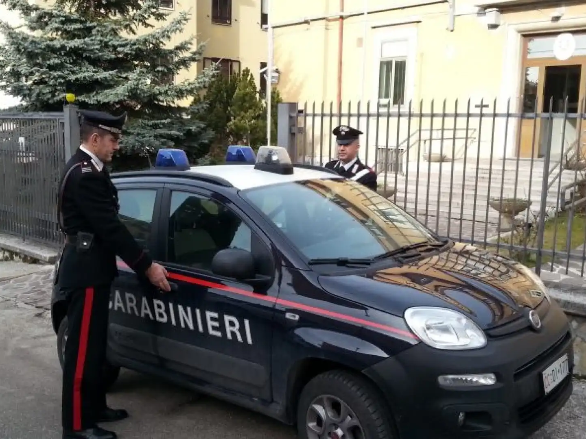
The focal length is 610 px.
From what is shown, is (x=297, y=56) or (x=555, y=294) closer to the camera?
(x=555, y=294)

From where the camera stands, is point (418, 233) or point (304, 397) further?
point (418, 233)

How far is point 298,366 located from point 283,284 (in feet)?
1.48

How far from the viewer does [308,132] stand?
1356 cm

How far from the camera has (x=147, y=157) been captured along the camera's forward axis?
432 inches

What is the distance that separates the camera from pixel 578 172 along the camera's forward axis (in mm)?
9416

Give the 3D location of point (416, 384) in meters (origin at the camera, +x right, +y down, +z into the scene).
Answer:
(0.58, 0.78, 2.90)

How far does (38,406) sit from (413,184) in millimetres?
7820

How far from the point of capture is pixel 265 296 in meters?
3.42

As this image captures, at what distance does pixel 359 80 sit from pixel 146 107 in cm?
658

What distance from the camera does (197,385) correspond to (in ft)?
12.6

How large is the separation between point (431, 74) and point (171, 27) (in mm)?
6357

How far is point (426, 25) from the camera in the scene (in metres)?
14.3

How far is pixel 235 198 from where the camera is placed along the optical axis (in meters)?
3.75

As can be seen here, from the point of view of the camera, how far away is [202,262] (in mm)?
3819

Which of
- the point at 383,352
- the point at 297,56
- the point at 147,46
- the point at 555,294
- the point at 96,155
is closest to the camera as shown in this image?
the point at 383,352

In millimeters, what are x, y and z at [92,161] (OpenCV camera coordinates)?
(-1221, -351, 3686)

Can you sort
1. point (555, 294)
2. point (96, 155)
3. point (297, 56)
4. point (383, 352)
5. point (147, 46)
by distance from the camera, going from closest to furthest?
point (383, 352) → point (96, 155) → point (555, 294) → point (147, 46) → point (297, 56)

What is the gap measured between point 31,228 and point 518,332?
8.38 meters

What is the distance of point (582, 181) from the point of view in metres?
7.22

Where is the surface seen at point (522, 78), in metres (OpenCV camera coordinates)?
(4.84, -2.98, 13.18)

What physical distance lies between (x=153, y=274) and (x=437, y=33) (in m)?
12.0

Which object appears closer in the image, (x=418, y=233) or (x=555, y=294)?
(x=418, y=233)
